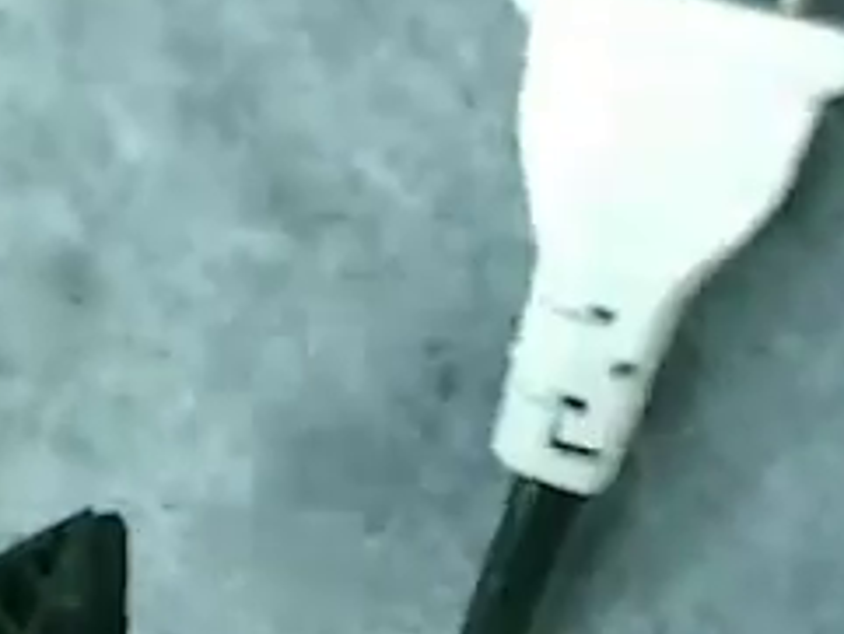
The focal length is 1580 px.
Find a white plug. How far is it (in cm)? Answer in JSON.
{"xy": [674, 103], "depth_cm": 11.4}
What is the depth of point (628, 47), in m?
0.11
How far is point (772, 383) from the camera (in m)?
0.13
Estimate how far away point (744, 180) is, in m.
0.12
